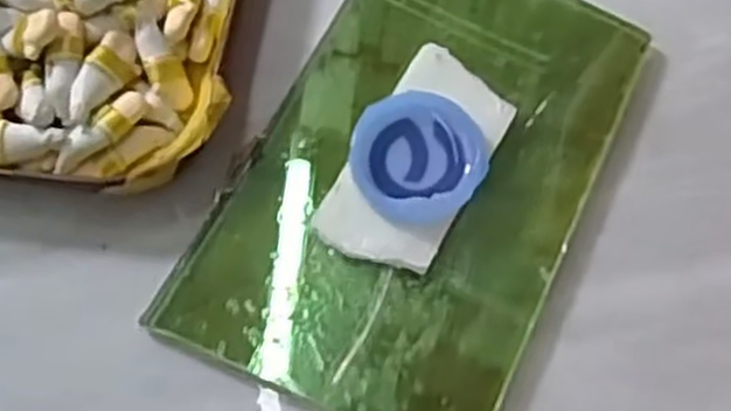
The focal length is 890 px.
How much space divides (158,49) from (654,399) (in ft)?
0.398

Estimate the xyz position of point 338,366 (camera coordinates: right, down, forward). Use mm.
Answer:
(-5, 31, 172)

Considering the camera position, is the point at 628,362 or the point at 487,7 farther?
the point at 487,7

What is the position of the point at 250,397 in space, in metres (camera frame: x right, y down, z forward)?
(-0.022, 0.037, 0.174)

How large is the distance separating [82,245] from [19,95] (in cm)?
3.3

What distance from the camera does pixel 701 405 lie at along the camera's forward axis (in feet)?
0.554

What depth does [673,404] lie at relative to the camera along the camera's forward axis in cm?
16.9

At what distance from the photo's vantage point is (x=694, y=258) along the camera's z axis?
7.02 inches

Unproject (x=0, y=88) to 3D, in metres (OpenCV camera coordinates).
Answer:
(-0.073, -0.024, 0.183)

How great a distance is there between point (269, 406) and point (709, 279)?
9.1 cm

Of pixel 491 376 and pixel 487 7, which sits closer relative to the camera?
pixel 491 376

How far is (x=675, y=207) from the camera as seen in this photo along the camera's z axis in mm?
182

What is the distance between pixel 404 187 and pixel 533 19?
4.8cm

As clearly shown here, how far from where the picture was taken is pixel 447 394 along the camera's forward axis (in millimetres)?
170

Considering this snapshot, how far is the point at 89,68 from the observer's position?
0.595 feet

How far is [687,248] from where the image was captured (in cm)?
17.9

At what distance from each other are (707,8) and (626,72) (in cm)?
2.7

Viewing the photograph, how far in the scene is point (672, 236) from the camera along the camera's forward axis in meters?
0.180

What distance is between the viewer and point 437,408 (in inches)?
6.64

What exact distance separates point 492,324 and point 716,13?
8.8cm
